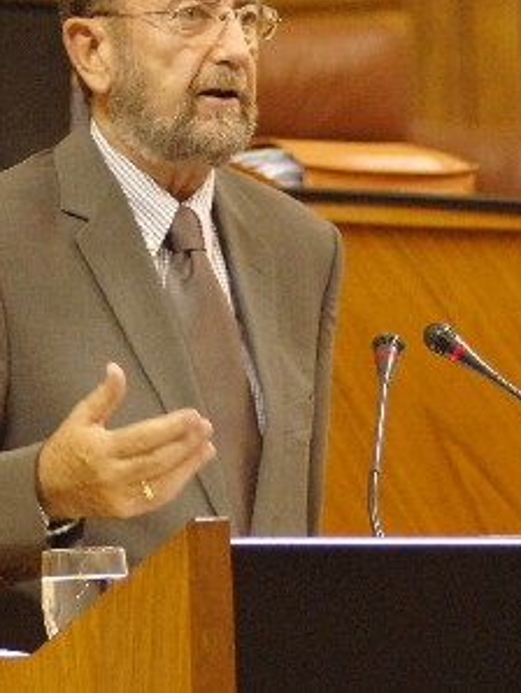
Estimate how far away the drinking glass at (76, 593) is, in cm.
448.8
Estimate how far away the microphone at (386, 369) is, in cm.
540.6
